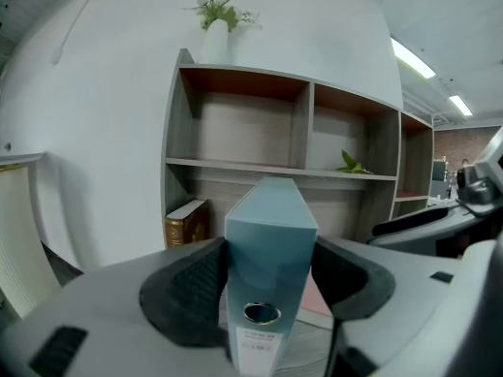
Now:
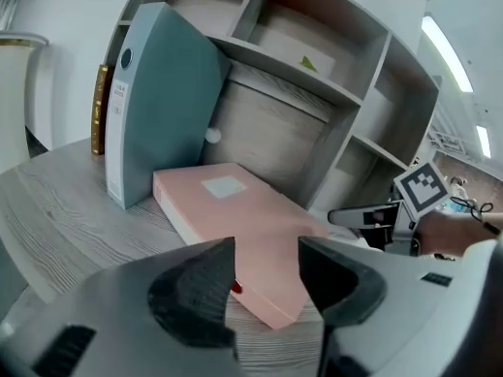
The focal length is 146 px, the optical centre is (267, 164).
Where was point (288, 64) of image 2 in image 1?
[352, 178]
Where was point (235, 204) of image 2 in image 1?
hidden
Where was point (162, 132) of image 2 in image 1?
hidden
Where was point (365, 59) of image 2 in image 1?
[384, 137]
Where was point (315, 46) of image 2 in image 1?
[343, 134]
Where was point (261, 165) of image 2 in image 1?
hidden
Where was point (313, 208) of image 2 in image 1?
hidden
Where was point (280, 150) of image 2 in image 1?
[338, 224]
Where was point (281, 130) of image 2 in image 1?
[336, 209]
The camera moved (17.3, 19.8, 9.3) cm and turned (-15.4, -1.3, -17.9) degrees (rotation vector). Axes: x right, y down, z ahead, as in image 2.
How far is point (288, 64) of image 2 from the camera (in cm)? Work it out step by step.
Match in image 1: (352, 178)
Lens distortion: too large to triangulate
Depth by eye ≈ 24.1 cm
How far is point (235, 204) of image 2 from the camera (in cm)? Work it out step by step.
Match in image 1: hidden, so can't triangulate
Depth by eye ≈ 26.4 cm
